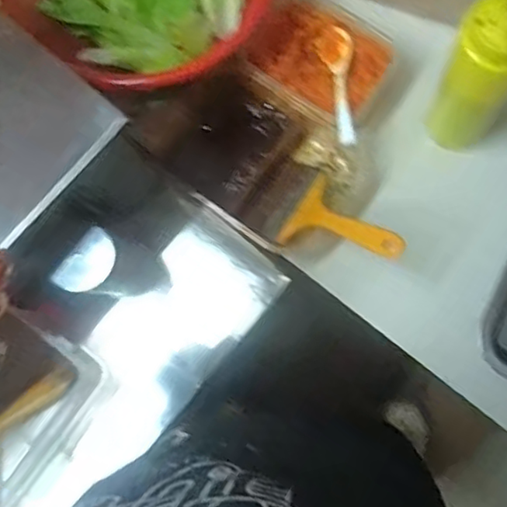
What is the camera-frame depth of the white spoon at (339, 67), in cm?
65.0
